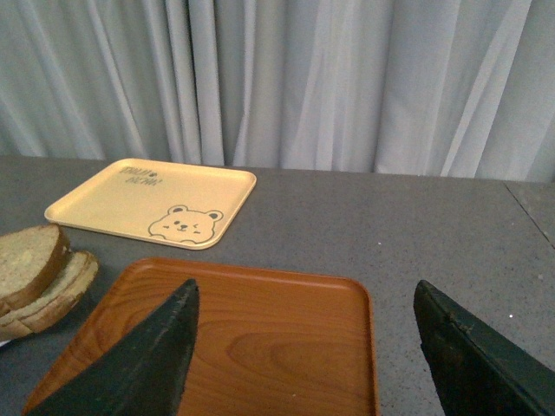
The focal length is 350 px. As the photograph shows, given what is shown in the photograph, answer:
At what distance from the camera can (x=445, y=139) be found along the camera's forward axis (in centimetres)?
60.3

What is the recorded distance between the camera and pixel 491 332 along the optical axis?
74mm

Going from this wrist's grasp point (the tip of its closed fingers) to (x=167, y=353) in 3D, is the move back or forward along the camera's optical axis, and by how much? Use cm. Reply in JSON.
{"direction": "back", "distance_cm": 2.4}

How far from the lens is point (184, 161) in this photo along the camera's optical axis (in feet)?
2.383

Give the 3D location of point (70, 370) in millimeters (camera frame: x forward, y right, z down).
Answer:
(336, -204, 156)

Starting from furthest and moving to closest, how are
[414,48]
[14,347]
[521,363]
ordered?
[414,48] → [14,347] → [521,363]

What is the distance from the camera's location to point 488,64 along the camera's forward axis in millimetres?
509

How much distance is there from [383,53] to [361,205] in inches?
9.94

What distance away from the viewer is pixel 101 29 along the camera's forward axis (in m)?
0.587

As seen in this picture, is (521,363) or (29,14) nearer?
(521,363)

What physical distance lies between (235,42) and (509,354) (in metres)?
0.606

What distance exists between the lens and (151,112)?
27.22 inches

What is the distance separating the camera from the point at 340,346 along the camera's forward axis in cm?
35.7

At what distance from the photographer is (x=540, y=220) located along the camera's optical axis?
540mm

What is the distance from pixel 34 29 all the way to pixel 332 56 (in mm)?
528

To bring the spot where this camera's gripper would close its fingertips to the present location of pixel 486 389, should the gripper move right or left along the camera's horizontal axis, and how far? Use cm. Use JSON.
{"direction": "right", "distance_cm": 3.5}

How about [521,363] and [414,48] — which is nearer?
[521,363]

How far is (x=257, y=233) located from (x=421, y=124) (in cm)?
33.3

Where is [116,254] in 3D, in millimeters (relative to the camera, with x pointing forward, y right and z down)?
(489, -229, 60)

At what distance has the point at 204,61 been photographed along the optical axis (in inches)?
23.15

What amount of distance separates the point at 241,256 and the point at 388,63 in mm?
390

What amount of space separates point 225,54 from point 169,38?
0.327ft

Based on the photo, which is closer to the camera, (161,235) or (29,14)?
(161,235)

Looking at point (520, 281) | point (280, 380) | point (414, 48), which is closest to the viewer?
point (280, 380)

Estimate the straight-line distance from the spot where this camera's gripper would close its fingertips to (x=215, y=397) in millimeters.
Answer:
267

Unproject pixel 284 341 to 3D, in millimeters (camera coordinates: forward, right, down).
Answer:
(362, 7, 136)

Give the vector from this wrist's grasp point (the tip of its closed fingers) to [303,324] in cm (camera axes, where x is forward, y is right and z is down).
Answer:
(28.0, 2.1, 10.2)
